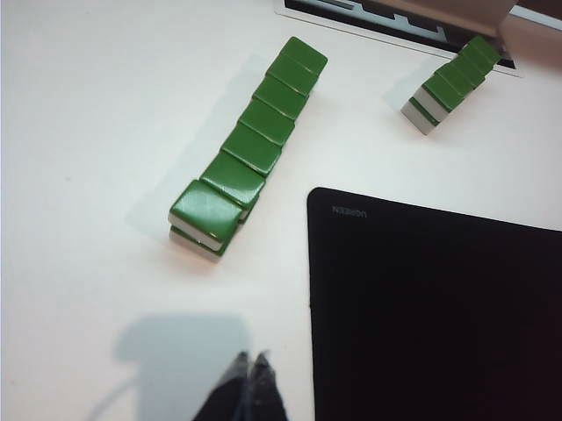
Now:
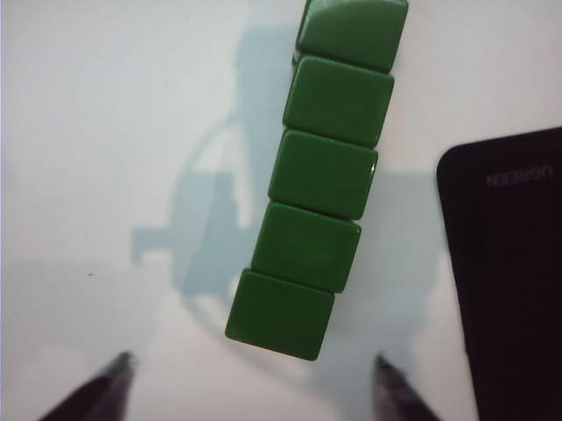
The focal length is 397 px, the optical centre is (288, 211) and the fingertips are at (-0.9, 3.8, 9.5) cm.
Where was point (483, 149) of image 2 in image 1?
[333, 193]
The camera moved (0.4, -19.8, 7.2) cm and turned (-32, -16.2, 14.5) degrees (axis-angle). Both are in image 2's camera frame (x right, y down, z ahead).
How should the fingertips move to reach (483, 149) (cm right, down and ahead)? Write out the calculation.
Same point in image 1: (333, 193)
Lens distortion: small
Without the rotation = (333, 193) rotated by (32, 16.2, -14.5) degrees = (439, -109)
Parallax in y = -109 − 149 = -258 px
Pixels from centre = -109 − 211 = -320 px
Depth = (focal length × move down − pixels from centre × move ahead) / parallax = (397 × (-19.8) − (-320) × 7.2) / (-258) = (-7860.6 − (-2304)) / (-258) = -5556.6 / (-258) = 21.5 cm
Right of the camera = (x − centre x) × depth / focal length = (483 − 288) × 21.5 / 397 = 10.6 cm
Down from the camera = (y − centre y) × depth / focal length = (149 − 211) × 21.5 / 397 = -3.4 cm
From the fingertips = (right, down, depth) − fingertips = (10.6, -3.4, 21.5) − (-0.9, 3.8, 9.5) = (11.5, -7.2, 12.0) cm
If I closed now, would that point be between the fingertips? no
